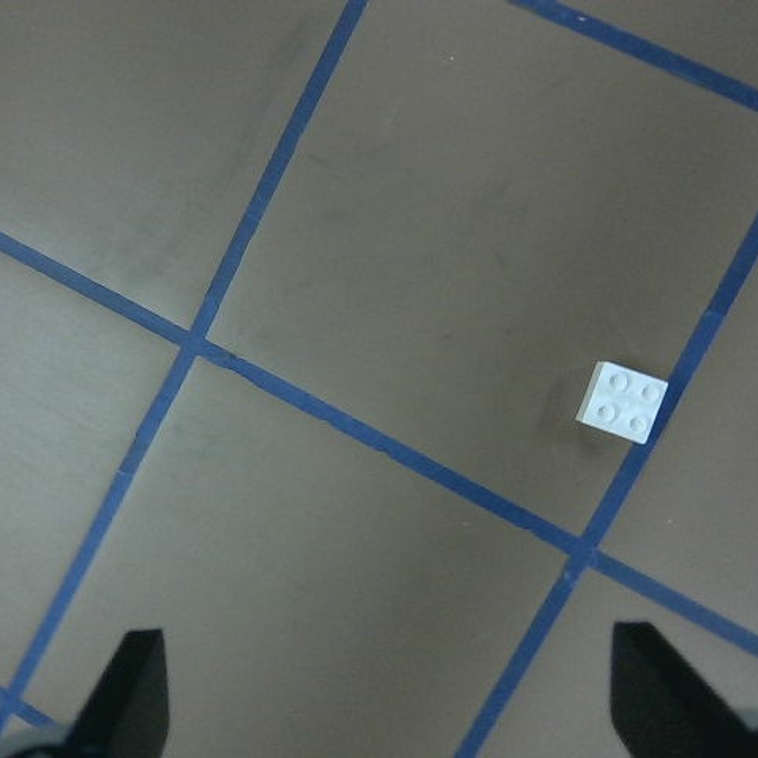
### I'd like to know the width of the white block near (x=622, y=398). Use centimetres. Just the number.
3.4

